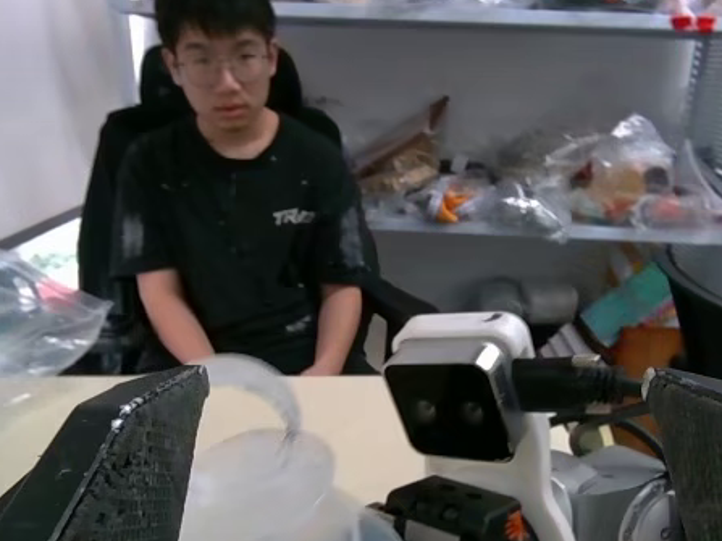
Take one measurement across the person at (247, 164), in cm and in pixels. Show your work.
True span ≈ 38.4 cm
Endpoints: (122, 161), (348, 168)
Apparent span = sqrt((348 - 122)^2 + (168 - 161)^2) = 226 px
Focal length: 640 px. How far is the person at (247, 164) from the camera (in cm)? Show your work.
Depth = focal length * true span / apparent span = 640 * 38.4 / 226 = 108.7 cm
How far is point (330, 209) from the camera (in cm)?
111.1
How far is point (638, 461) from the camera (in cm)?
28.9
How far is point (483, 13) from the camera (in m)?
1.28
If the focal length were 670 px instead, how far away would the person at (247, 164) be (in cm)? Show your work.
Depth = focal length * true span / apparent span = 670 * 38.4 / 226 = 113.8 cm
